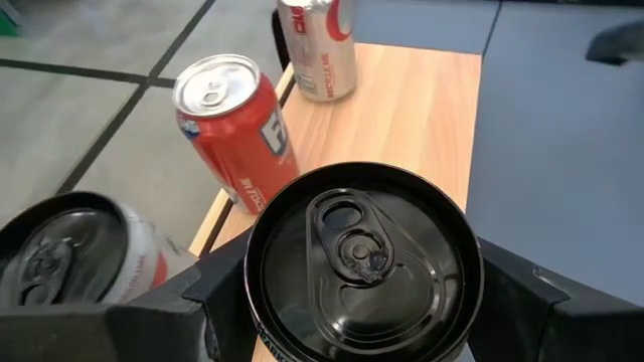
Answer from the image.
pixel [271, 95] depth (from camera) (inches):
8.3
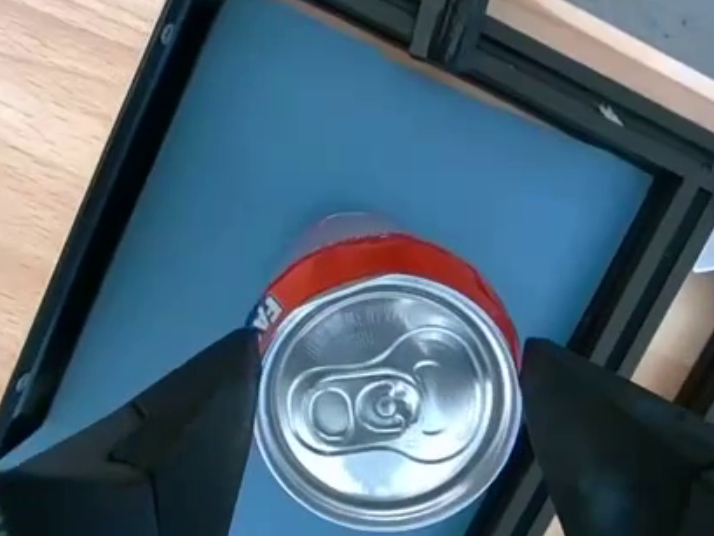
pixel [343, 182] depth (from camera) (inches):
8.7
